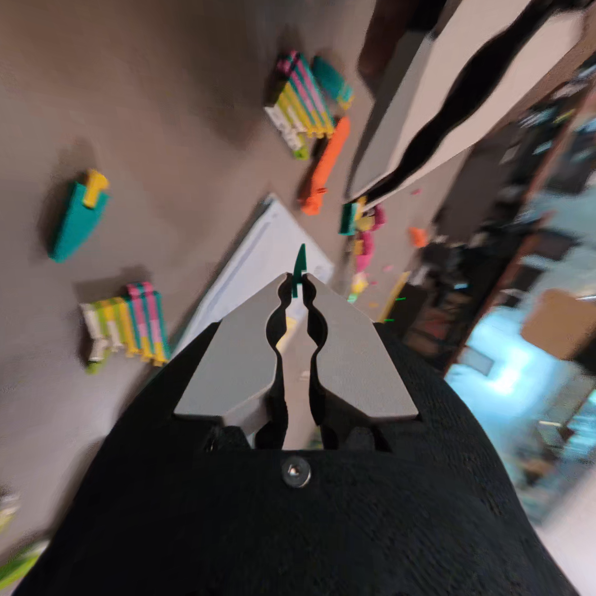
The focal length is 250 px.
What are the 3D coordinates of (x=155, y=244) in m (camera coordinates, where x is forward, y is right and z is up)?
(0.132, -0.075, 0.028)

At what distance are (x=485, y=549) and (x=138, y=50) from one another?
0.561 ft

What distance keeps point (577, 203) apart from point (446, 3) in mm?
4113

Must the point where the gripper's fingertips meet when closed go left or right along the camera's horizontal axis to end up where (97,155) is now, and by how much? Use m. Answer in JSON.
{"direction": "left", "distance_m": 0.080}

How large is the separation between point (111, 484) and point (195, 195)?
127 mm

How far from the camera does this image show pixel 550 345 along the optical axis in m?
1.289

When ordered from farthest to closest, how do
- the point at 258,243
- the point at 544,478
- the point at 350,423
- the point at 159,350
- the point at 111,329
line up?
the point at 544,478
the point at 258,243
the point at 159,350
the point at 111,329
the point at 350,423

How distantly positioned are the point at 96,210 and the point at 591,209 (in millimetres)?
4226

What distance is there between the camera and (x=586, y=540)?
257.9 cm

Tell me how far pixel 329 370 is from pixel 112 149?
12.2 centimetres

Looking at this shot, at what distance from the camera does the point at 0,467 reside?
0.126m

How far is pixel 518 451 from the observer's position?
304.1 cm

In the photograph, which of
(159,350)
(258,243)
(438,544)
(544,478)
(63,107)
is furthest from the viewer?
(544,478)

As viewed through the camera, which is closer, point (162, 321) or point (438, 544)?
point (438, 544)

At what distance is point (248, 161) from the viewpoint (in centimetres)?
14.8

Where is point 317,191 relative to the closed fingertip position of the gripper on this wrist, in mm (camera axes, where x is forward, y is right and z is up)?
(36, 15, 67)

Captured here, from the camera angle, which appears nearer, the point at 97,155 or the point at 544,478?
the point at 97,155

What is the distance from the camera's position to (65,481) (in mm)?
156

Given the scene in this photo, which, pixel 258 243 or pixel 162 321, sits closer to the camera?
pixel 162 321

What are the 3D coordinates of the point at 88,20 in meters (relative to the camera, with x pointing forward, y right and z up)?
(0.083, -0.070, 0.092)

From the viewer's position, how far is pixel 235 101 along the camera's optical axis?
5.03 inches

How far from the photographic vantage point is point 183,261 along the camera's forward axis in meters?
0.148

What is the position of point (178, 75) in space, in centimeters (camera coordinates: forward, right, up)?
(10.7, -5.1, 9.5)

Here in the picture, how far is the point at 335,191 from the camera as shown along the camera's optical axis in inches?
8.76

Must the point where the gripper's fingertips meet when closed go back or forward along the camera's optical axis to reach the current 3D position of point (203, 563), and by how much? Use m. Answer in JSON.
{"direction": "back", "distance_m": 0.114}

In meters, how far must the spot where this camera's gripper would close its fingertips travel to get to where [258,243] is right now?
0.048

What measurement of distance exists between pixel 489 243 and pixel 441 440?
2859 mm
